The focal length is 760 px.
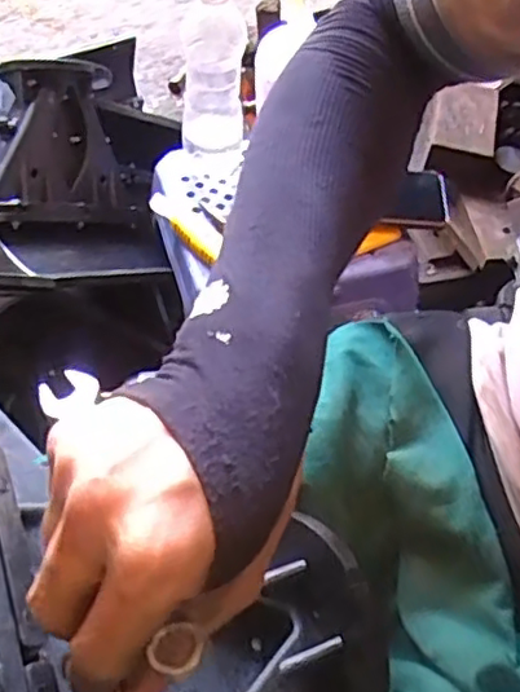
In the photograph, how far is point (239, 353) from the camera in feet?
0.889

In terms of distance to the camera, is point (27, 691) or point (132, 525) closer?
point (132, 525)

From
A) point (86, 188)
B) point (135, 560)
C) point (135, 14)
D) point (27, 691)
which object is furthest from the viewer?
point (135, 14)

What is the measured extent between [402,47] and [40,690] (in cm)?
29.8

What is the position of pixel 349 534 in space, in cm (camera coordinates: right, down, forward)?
(4.9, 10.3, 43.5)

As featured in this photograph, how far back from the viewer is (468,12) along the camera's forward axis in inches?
12.65

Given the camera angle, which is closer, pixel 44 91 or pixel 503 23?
pixel 503 23

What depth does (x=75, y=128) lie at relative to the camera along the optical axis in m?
0.780

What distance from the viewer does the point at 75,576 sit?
23.7 centimetres

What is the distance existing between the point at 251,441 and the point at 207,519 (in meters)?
0.030

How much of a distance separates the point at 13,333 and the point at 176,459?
1.757 feet

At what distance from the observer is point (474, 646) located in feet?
1.289

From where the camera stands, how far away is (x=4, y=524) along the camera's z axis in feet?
0.953

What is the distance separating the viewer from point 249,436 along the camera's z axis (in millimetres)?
248

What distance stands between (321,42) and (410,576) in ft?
0.946

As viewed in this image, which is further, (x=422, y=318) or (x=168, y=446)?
(x=422, y=318)

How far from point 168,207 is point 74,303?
0.135m

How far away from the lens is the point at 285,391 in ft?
0.862

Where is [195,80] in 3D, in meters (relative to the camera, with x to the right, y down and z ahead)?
(-0.064, -0.266, 0.741)

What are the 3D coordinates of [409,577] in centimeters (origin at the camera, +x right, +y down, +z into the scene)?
(8.2, 12.6, 43.6)

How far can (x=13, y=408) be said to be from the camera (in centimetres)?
76.8

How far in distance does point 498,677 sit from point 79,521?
0.243 meters

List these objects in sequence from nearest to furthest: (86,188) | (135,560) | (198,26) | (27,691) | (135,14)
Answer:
(135,560)
(27,691)
(198,26)
(86,188)
(135,14)
